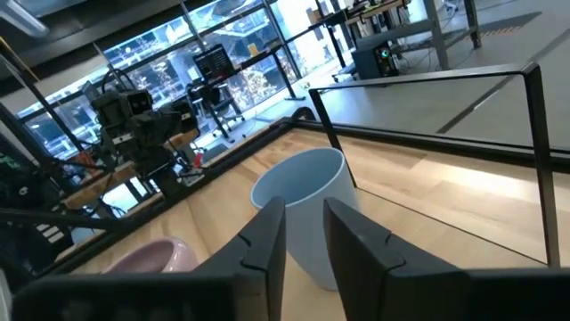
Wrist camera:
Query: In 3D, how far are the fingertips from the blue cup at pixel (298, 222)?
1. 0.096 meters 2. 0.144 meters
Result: 1
